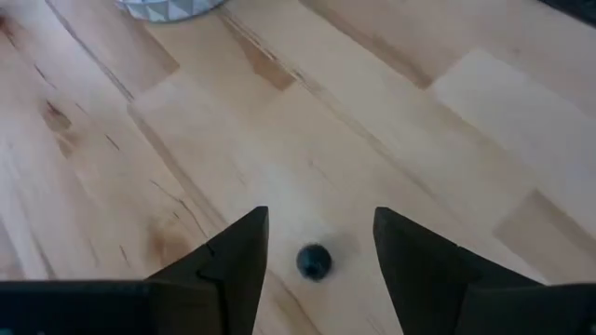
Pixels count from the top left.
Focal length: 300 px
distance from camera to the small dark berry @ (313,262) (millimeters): 123
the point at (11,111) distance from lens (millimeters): 173
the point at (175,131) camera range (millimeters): 157
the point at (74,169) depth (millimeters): 154
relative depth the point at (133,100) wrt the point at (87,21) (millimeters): -26
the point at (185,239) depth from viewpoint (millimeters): 137
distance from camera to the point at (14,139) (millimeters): 164
